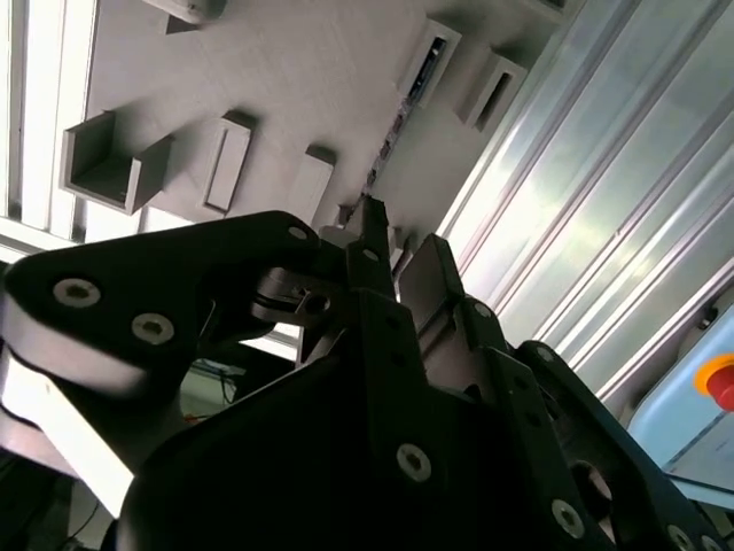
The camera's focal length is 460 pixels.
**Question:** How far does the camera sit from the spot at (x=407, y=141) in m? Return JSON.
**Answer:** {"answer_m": 0.251}

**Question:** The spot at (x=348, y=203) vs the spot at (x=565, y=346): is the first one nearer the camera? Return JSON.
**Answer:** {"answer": true}

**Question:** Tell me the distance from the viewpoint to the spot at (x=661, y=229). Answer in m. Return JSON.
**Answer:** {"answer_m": 0.279}

